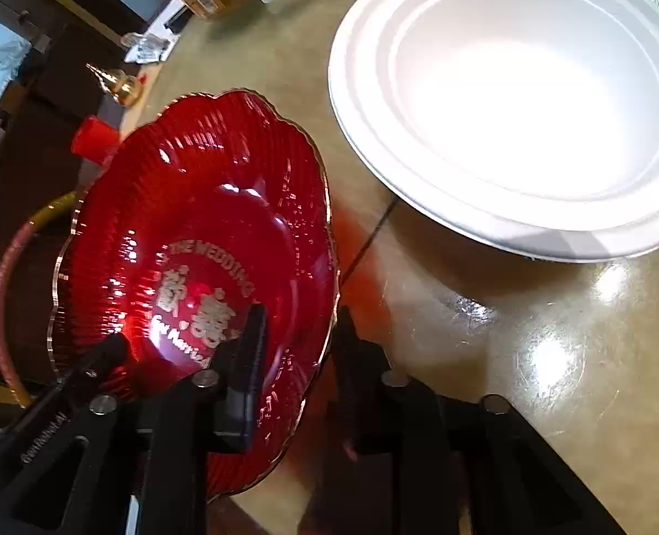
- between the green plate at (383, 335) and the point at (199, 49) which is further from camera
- Not in the image
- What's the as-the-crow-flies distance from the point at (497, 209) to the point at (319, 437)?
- 5.6 inches
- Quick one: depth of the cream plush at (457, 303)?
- No cream plush in this image
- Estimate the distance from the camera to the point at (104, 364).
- 6.1 inches
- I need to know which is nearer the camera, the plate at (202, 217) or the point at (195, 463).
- The point at (195, 463)
